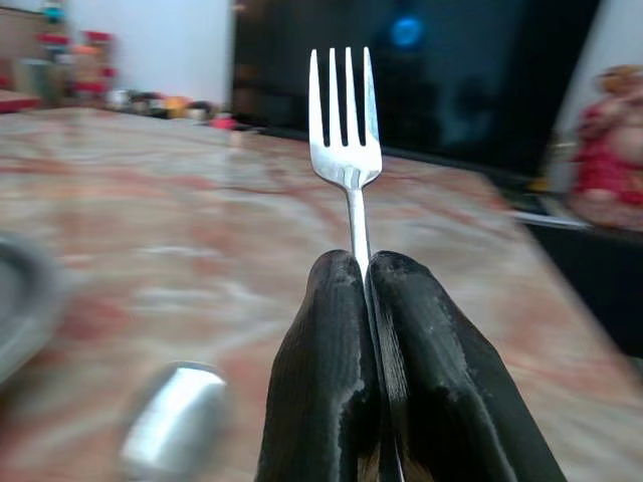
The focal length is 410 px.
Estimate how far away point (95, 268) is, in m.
0.30
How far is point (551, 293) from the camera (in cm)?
36.5
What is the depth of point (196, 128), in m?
0.83
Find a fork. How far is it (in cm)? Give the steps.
Location: (349, 166)
Opposite edges: (314, 167), (381, 160)
Apparent span = √((381 - 314)² + (167 - 160)²) = 67 px
True span ≈ 2.1 cm
Distance = focal length × true span / apparent span = 410 × 2.1 / 67 = 12.9 cm
